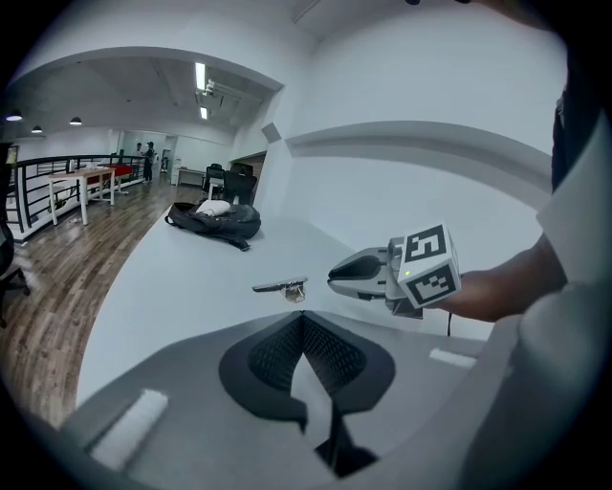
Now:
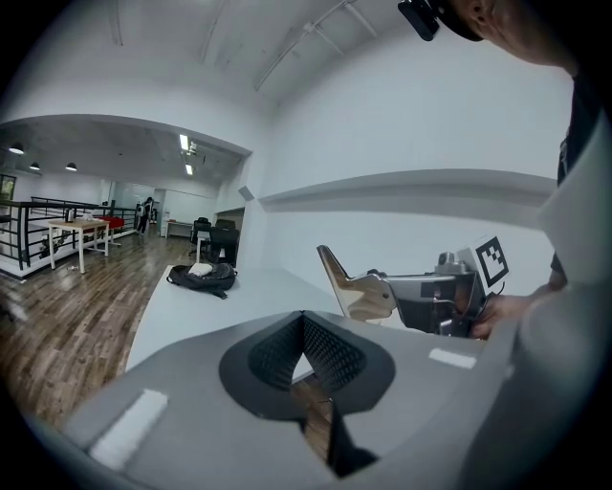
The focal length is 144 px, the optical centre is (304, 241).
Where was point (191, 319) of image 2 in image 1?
[196, 280]
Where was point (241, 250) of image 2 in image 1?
[258, 198]
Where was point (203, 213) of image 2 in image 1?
[216, 160]
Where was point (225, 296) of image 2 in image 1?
[246, 246]
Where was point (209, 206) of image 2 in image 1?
[224, 153]
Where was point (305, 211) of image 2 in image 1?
[348, 157]
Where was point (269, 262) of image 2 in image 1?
[291, 214]
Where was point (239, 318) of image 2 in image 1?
[271, 281]
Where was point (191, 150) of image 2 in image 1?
[208, 90]
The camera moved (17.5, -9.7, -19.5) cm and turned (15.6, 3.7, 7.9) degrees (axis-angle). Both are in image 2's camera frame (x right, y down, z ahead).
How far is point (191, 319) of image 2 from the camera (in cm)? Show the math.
In image 1: (196, 280)
Lens distortion: too large to triangulate
Estimated depth ~ 42.7 cm
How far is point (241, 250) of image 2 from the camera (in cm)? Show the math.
In image 1: (258, 198)
Lens distortion: small
Without the rotation = (258, 198) rotated by (-15.6, -3.7, -7.9) degrees = (247, 245)
Shift in x = 247 - 241 = 6 px, too small to triangulate
Estimated depth ~ 197.1 cm
